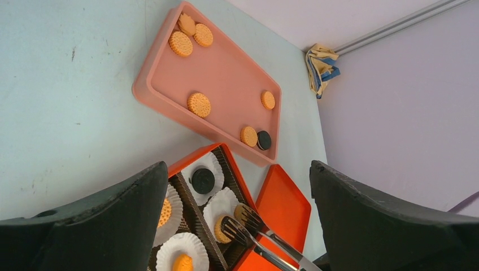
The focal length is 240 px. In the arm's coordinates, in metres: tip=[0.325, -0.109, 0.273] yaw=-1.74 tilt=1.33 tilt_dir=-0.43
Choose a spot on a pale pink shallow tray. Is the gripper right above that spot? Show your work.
Pale pink shallow tray: pixel (226, 74)
Where the gripper would land: (97, 196)
Offset right in the image ≈ 0.210 m
Offset up in the image ≈ 0.278 m
Image right, in the arm's axes = (cos(yaw), sin(yaw)) = (cos(-1.74), sin(-1.74)) = (-0.168, -0.986)
Image up, in the arm's axes = (-sin(yaw), cos(yaw)) = (0.986, -0.168)
Move = offset right × image right + offset up × image up = 0.210 × (-0.168, -0.986) + 0.278 × (0.986, -0.168) = (0.239, -0.254) m
New position = tip + move = (0.325, -0.109) + (0.239, -0.254) = (0.564, -0.363) m
Length of the move = √(0.239² + (-0.254)²) = 0.349 m
Lined up (within 0.02 m)? 0.349 ≥ 0.02, so no
